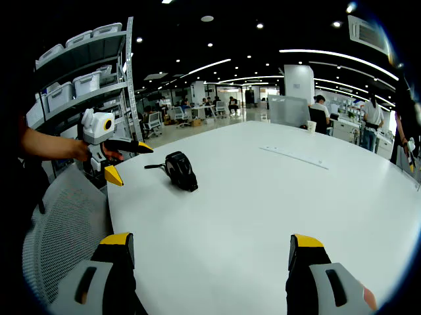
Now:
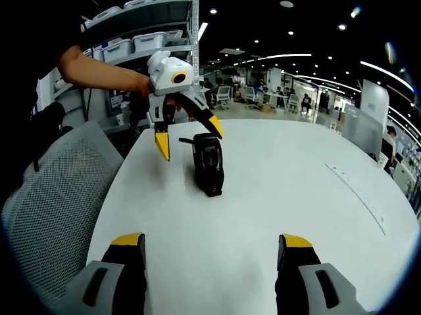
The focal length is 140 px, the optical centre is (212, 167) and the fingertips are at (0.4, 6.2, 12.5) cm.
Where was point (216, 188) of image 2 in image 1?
[193, 184]
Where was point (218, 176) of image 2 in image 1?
[192, 177]
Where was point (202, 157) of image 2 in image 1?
[178, 167]
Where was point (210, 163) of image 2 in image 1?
[186, 168]
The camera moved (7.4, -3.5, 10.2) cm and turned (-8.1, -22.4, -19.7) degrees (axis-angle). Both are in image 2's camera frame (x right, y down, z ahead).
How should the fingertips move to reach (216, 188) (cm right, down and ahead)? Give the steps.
Same point in image 1: (193, 184)
Lens distortion: small
With the camera's turn undone = (193, 184) rotated by (8.1, 22.4, 19.7) degrees = (246, 166)
Shift in x = 246 − 216 = 30 px
Pixels from centre = 246 − 212 = 34 px
Depth = (focal length × move right − pixels from centre × move ahead) / shift = (140 × 7.4 − 34 × 10.2) / 30 = (1036 − 346.8) / 30 = 689.2 / 30 = 23.0 cm
Right of the camera = (x − centre x) × depth / focal length = (216 − 212) × 23.0 / 140 = 0.7 cm
Down from the camera = (y − centre y) × depth / focal length = (188 − 167) × 23.0 / 140 = 3.5 cm
From the fingertips = (right, down, depth) − fingertips = (0.7, 3.5, 23.0) − (0.4, 6.2, 12.5) = (0.3, -2.7, 10.5) cm
Between the fingers? no
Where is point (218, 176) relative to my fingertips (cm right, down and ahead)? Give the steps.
Same point in image 1: (192, 177)
Lens distortion: small
With the camera's turn undone = (192, 177) rotated by (8.1, 22.4, 19.7) degrees = (248, 159)
Shift in x = 248 − 218 = 30 px
Pixels from centre = 248 − 212 = 36 px
Depth = (focal length × move right − pixels from centre × move ahead) / shift = (140 × 7.4 − 36 × 10.2) / 30 = (1036 − 367.2) / 30 = 668.8 / 30 = 22.3 cm
Right of the camera = (x − centre x) × depth / focal length = (218 − 212) × 22.3 / 140 = 1.0 cm
Down from the camera = (y − centre y) × depth / focal length = (176 − 167) × 22.3 / 140 = 1.4 cm
From the fingertips = (right, down, depth) − fingertips = (1.0, 1.4, 22.3) − (0.4, 6.2, 12.5) = (0.6, -4.8, 9.8) cm
Between the fingers? no
